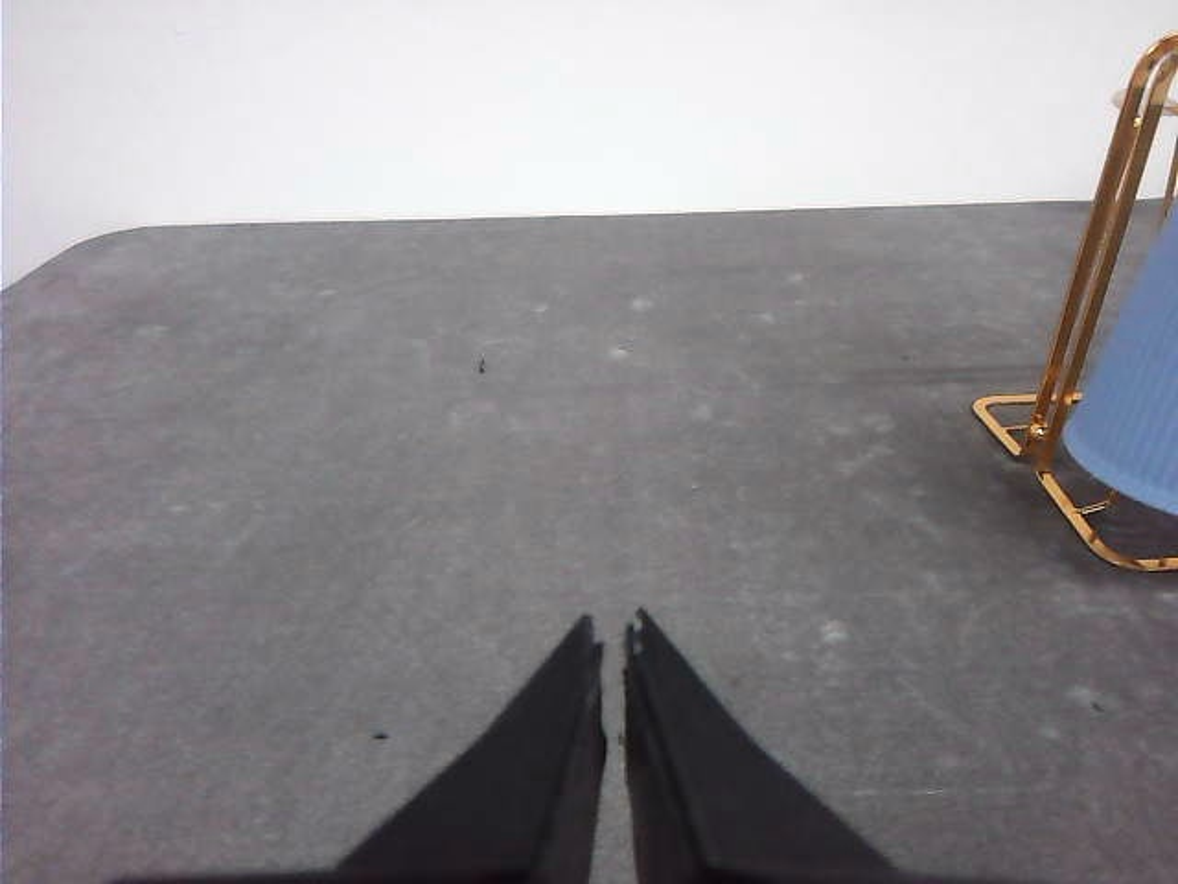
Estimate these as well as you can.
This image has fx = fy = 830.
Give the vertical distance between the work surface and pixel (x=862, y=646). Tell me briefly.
Its height is 0.0 cm.

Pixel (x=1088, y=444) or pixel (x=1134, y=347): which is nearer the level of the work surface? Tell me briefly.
Pixel (x=1088, y=444) is lower.

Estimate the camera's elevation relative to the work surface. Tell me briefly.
It's 20.8 cm up.

